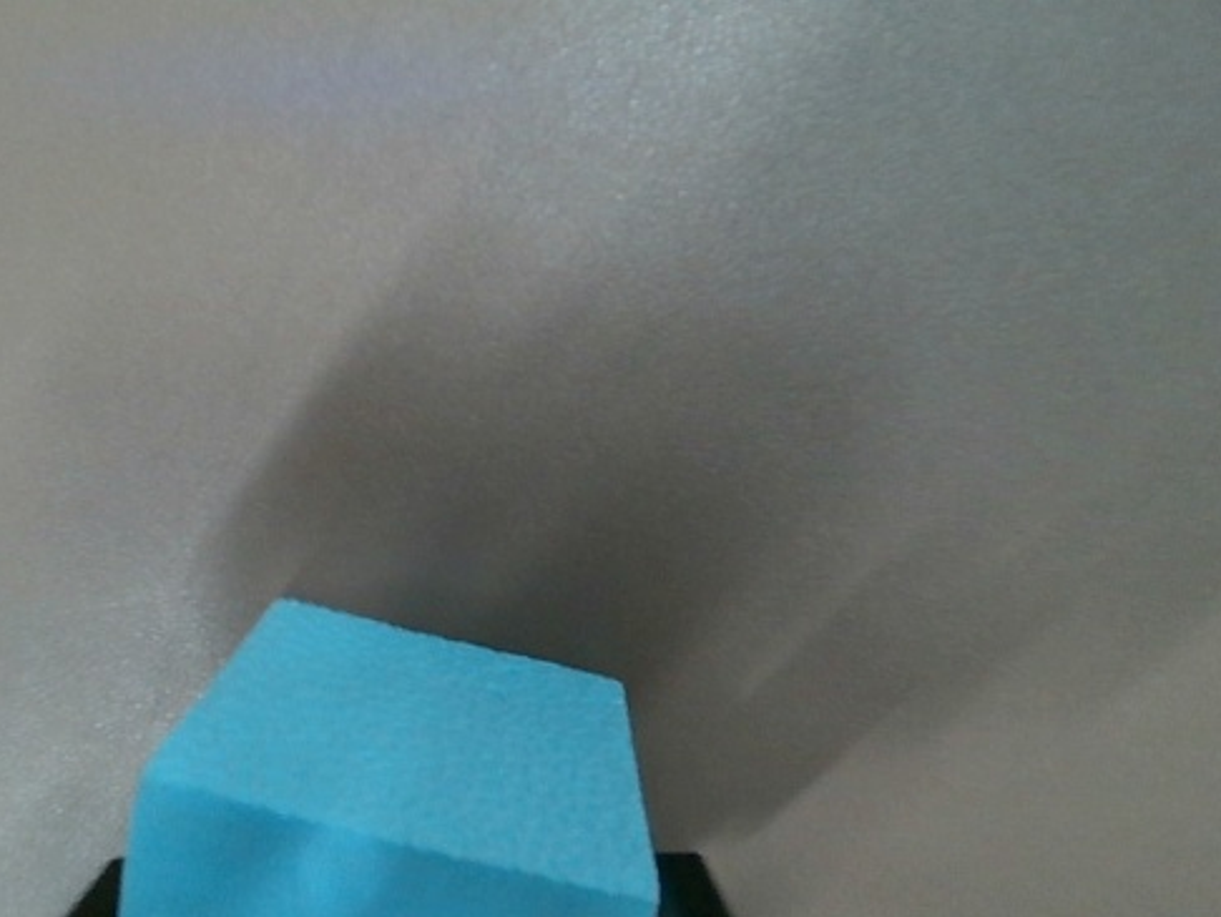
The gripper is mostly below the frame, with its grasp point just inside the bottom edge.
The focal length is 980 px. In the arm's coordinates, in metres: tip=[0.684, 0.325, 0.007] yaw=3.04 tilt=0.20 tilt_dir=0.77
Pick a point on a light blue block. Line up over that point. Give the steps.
Light blue block: at (393, 878)
Where the gripper would land: (418, 846)
Error right in the picture ≈ 0.009 m (measured parallel to the ground, though from here the point appears left of the landing spot)
Error up in the picture ≈ 0.037 m (measured parallel to the ground, though from here the point appears below the landing spot)
Picture right, in the arm's axes = (cos(yaw), sin(yaw)) = (cos(3.04), sin(3.04)) = (-0.995, 0.101)
Picture up, in the arm's axes = (-sin(yaw), cos(yaw)) = (-0.101, -0.995)
Move = error right · picture right + error up · picture up = 0.009 · (-0.995, 0.101) + 0.037 · (-0.101, -0.995) = (-0.013, -0.036) m
New position = tip + move = (0.684, 0.325) + (-0.013, -0.036) = (0.671, 0.289) m
Length of the move = √((-0.013)² + (-0.036)²) = 0.038 m
Already lined up (within 0.02 m)? 0.038 ≥ 0.02, so no
